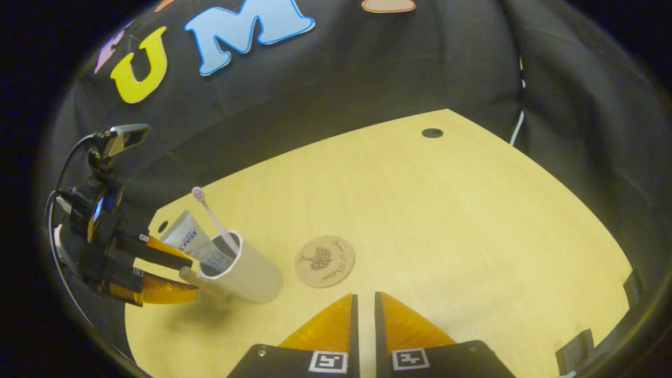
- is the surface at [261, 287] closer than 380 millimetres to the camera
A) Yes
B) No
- A
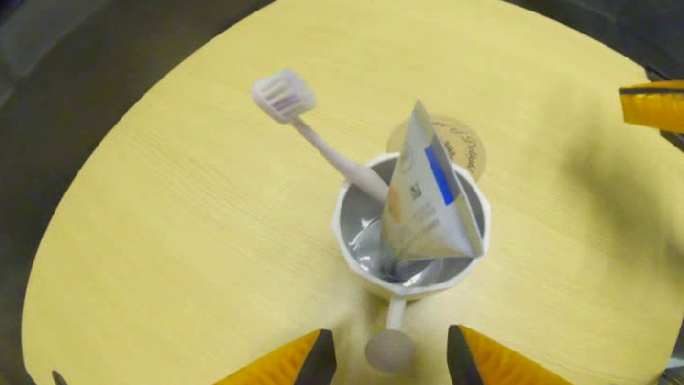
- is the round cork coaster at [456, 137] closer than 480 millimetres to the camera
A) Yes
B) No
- A
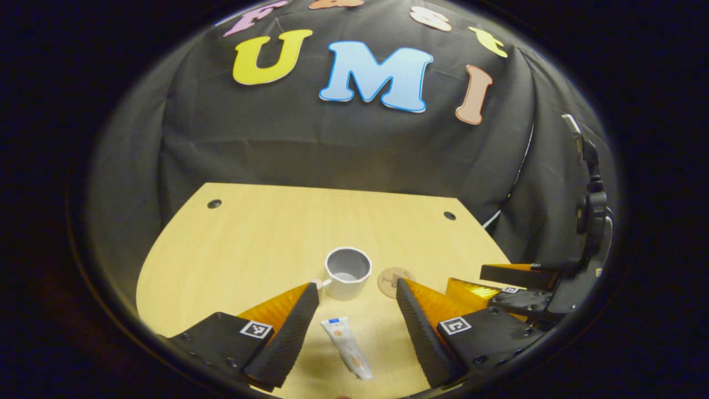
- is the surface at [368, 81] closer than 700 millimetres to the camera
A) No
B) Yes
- B
